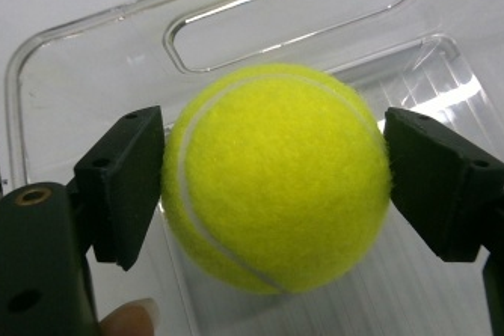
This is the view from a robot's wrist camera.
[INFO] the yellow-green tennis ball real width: 6.7 centimeters
